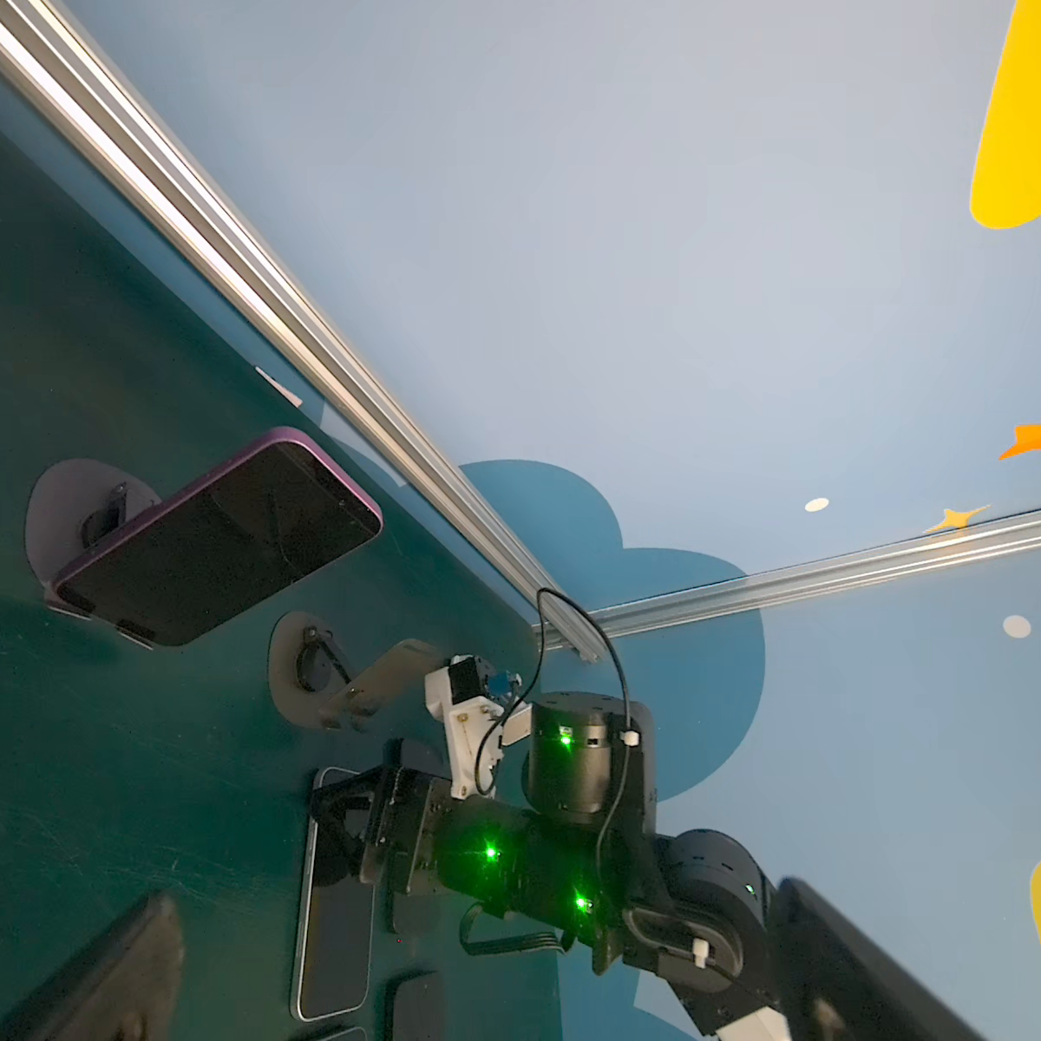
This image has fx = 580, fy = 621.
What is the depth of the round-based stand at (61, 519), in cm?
30.2
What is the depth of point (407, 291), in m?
0.414
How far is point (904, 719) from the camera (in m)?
0.698
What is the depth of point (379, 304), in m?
0.422
